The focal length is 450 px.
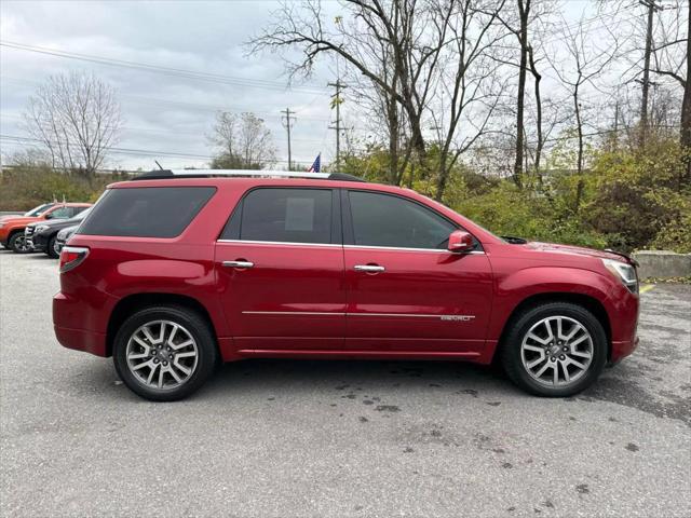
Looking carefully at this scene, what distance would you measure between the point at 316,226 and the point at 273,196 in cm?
43

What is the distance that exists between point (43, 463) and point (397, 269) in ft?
8.52

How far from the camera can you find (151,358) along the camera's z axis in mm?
3521

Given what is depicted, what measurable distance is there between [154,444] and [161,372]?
72 centimetres

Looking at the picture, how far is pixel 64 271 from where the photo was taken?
353 cm

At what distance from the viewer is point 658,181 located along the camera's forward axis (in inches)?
408

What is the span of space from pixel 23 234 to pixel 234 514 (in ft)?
54.8

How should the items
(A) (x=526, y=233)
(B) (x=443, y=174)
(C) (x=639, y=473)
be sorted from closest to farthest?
(C) (x=639, y=473) < (A) (x=526, y=233) < (B) (x=443, y=174)

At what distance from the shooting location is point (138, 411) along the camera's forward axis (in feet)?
11.1

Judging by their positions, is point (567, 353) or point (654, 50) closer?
point (567, 353)

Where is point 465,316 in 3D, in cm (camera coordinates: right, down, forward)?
(93, 45, 347)

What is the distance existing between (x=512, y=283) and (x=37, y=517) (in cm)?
326

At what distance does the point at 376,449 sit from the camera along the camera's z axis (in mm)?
2820

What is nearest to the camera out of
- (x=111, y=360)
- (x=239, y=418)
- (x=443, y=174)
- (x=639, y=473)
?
(x=639, y=473)

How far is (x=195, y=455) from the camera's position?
9.07 ft

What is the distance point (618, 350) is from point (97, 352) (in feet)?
13.5

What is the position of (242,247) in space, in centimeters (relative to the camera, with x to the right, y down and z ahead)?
(-80, -9, 346)

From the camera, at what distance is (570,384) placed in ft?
11.6

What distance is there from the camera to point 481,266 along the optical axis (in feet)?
11.4

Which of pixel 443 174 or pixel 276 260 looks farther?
pixel 443 174

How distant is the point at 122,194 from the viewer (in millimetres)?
3691

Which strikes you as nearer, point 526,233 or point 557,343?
point 557,343

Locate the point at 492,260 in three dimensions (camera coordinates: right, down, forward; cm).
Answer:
(115, 1, 349)
